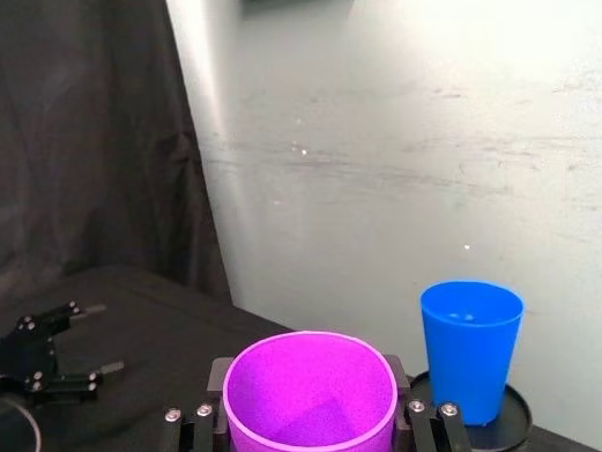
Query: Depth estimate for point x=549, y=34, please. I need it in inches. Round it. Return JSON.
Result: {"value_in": 23}
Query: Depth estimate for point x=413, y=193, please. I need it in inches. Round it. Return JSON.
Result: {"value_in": 31}
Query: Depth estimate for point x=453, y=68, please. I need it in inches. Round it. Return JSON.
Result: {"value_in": 27}
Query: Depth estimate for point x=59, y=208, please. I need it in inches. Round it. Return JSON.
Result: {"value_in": 32}
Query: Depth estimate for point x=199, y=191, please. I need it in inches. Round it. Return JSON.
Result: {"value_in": 39}
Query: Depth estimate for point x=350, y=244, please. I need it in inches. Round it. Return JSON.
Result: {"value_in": 35}
